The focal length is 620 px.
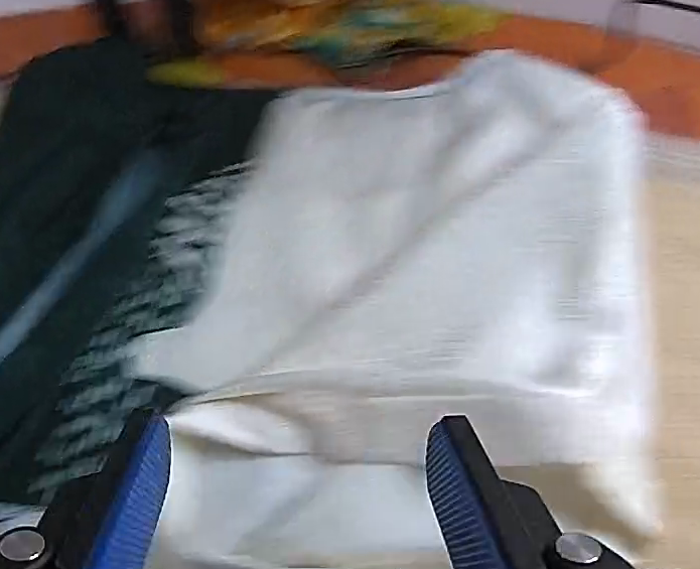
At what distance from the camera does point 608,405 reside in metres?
0.17

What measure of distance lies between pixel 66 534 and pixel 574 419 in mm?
137

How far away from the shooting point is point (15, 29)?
0.38 meters

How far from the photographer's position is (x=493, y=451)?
0.516 feet

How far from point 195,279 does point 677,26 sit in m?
0.27

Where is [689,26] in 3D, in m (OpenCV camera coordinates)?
(0.182, -0.133, 0.265)

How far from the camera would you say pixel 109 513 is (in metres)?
0.08

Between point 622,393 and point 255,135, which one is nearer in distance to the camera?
point 622,393

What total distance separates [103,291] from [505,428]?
0.16 m

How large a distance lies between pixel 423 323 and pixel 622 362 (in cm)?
6.3

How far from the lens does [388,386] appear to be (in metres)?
0.16

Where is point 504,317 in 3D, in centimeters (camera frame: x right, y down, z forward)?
(4.5, 1.0, 17.6)

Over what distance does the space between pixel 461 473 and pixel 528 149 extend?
148mm

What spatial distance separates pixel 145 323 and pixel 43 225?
81 millimetres

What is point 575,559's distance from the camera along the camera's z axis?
0.222 ft

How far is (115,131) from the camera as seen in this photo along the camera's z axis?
0.27 m

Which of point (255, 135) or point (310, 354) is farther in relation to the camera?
point (255, 135)

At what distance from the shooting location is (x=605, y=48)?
0.26 meters

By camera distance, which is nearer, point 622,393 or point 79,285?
point 622,393

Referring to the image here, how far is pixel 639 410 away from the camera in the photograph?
0.542 ft

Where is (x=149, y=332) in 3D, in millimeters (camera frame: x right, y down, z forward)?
(-73, 18, 216)
